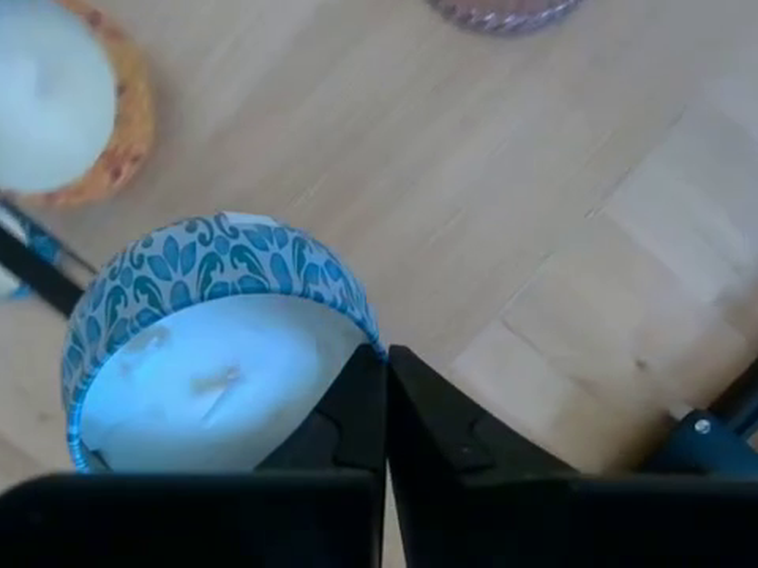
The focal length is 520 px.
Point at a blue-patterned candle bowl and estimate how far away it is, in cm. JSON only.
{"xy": [223, 321], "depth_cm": 10.4}
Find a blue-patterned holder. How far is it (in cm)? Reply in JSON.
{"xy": [223, 254], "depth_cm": 9.3}
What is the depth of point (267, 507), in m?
0.034
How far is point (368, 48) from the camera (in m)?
0.173
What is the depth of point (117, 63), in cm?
14.5
